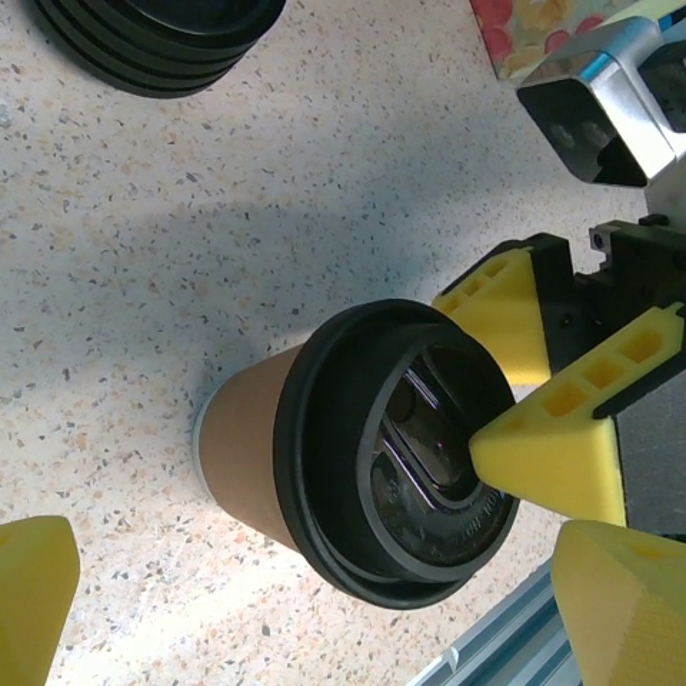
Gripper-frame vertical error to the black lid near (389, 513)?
Down: 3.2 centimeters.
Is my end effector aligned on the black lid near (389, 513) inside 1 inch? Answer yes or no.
No.
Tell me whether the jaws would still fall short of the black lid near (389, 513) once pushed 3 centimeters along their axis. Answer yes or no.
Yes.
